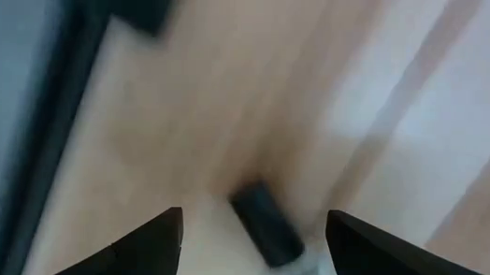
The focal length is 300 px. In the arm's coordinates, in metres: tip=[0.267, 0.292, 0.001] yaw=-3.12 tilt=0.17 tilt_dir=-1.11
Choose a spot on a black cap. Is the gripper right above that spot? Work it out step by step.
Black cap: pixel (282, 253)
Where the gripper would land: (253, 205)
Gap right in the image ≈ 0.013 m
Gap up in the image ≈ -0.020 m
Image right, in the arm's axes = (cos(yaw), sin(yaw)) = (cos(-3.12), sin(-3.12)) = (-1.000, -0.022)
Image up, in the arm's axes = (-sin(yaw), cos(yaw)) = (0.022, -1.000)
Move = gap right · image right + gap up · image up = 0.013 · (-1.000, -0.022) + (-0.020) · (0.022, -1.000) = (-0.013, 0.020) m
Goal = tip + move = (0.267, 0.292) + (-0.013, 0.020) = (0.254, 0.312) m
Distance to move = √((-0.013)² + 0.020²) = 0.024 m
Lined up (within 0.02 m)? 0.024 ≥ 0.02, so no
